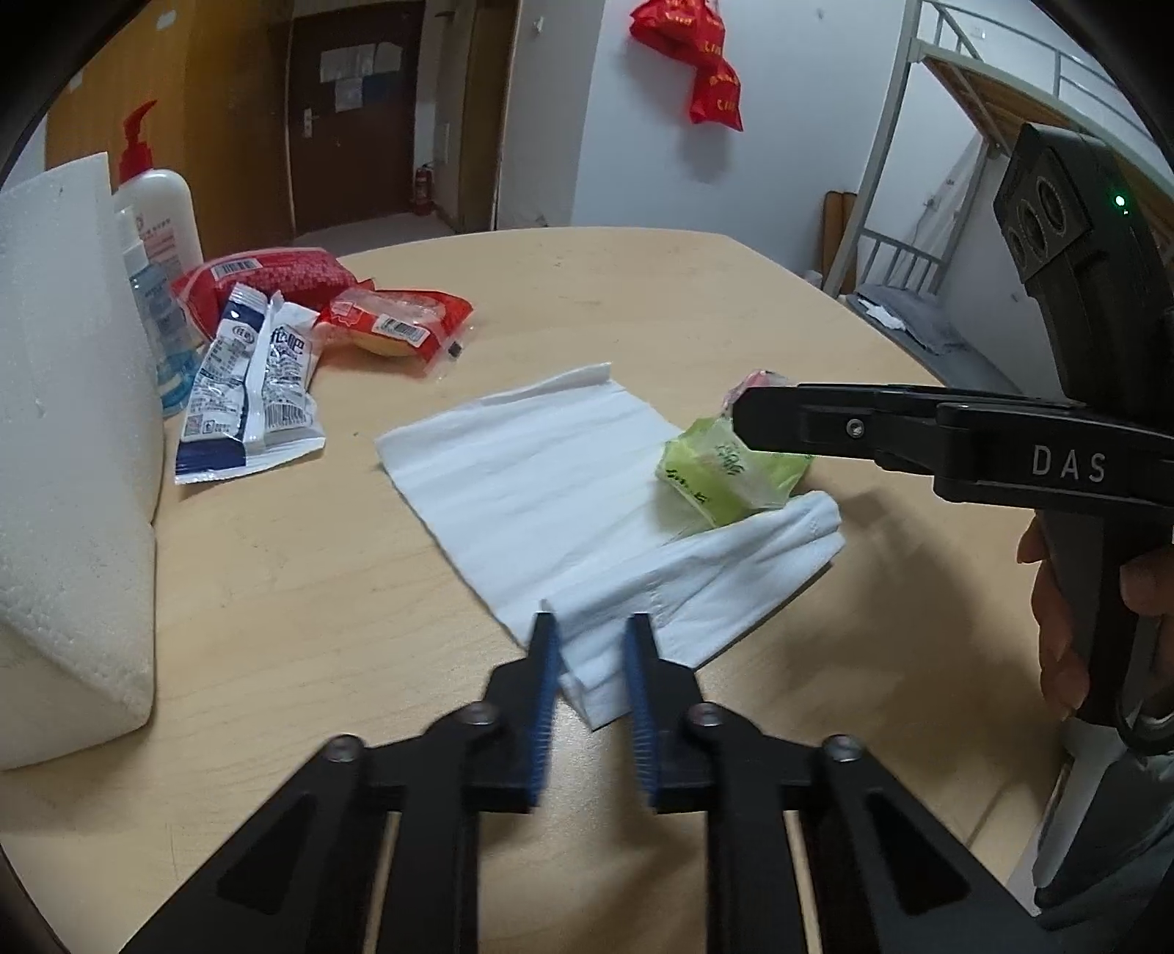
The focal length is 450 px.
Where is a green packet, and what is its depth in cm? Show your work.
Position in the image: (731, 481)
Opposite edges: (664, 446), (785, 501)
Size in the image = √((785 - 664)² + (501 - 446)²) = 133 px
True size ≈ 4.8 cm
Depth = focal length · true size / size in the image = 450 · 4.8 / 133 = 16.2 cm
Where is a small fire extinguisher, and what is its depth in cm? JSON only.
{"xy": [422, 197], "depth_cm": 279.7}
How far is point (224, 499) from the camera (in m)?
0.144
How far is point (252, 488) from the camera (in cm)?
15.0
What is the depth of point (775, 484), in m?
0.152
